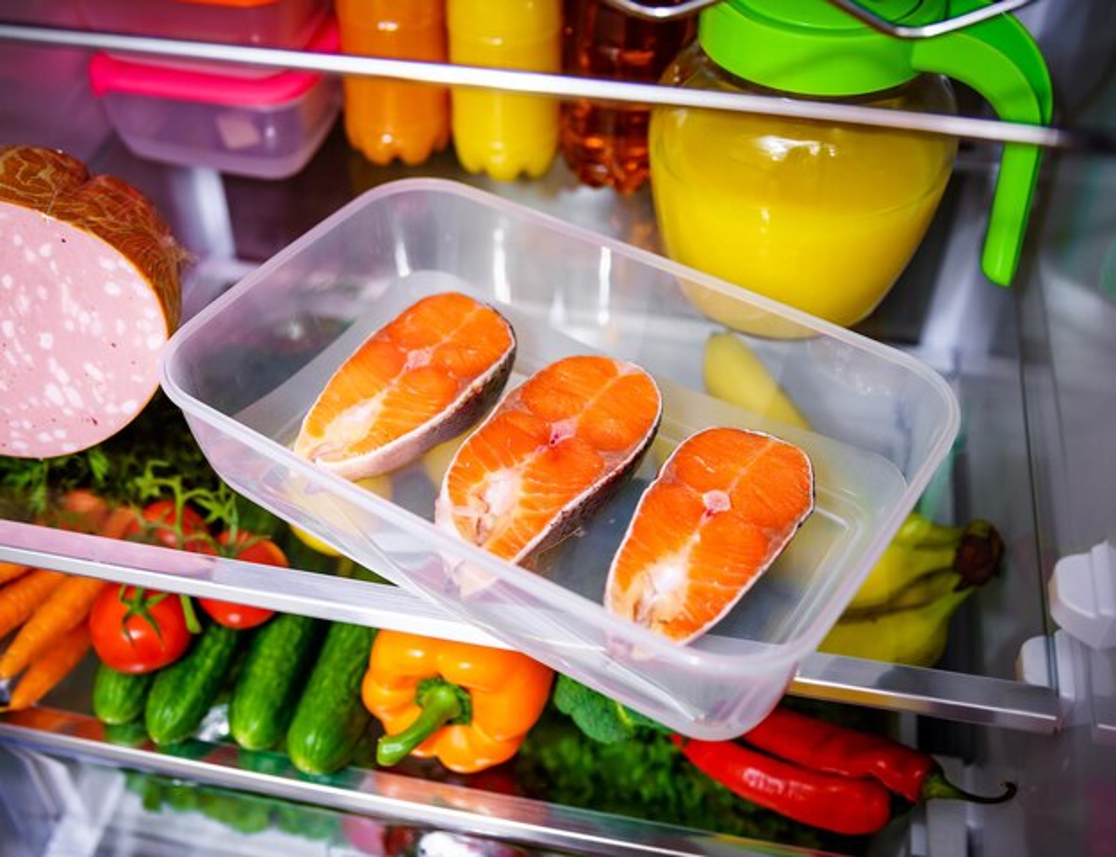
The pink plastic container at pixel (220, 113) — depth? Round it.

0.98 metres

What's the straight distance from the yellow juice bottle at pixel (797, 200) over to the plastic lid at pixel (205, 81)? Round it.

0.33 metres

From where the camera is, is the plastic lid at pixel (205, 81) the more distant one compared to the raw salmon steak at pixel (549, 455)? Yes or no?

yes

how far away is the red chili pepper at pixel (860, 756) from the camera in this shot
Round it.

0.93 metres

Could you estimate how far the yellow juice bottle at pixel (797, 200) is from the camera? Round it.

0.85 metres

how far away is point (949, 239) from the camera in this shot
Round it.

1.00 metres

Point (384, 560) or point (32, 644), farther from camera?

point (32, 644)

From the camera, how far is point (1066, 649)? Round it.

0.82 metres

